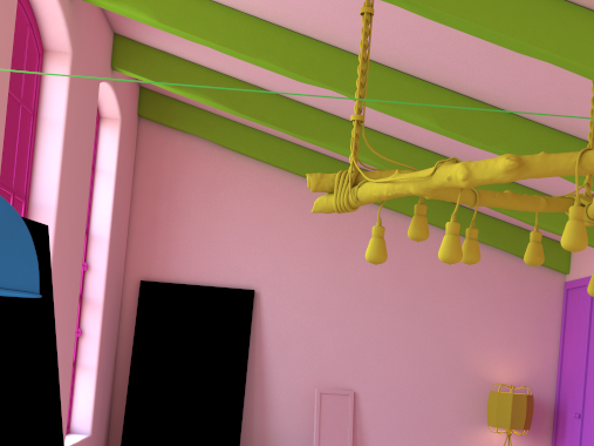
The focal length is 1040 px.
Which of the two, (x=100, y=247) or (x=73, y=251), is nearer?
(x=73, y=251)

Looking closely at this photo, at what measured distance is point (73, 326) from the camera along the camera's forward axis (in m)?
8.04

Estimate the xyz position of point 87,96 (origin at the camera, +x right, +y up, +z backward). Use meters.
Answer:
(-1.57, 0.93, -7.94)

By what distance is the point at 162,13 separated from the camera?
7.04 m

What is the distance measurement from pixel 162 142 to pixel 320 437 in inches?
133

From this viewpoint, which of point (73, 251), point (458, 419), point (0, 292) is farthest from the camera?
point (458, 419)

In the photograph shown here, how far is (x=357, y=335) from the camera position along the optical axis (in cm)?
1049

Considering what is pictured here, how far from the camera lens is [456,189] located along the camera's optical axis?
4.94 m

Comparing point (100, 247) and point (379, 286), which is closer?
point (100, 247)

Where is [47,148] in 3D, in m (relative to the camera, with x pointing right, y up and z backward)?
(-1.71, 0.50, -7.24)

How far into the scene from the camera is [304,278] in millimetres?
10546

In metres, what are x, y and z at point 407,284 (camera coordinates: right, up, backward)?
(1.12, -0.63, -10.56)

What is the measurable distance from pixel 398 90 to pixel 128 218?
4.30m

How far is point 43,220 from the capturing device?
23.6 ft

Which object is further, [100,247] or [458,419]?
[458,419]

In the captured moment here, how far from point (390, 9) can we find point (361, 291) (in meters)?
4.91

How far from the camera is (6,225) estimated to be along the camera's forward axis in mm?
2771

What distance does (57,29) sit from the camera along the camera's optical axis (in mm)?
7134

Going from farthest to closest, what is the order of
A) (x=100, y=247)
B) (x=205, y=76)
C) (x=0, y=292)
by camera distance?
(x=100, y=247)
(x=205, y=76)
(x=0, y=292)

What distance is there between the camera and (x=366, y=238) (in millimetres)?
10608

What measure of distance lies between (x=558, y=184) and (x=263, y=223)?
3318mm

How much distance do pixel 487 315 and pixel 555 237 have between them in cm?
103

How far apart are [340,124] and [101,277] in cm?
258
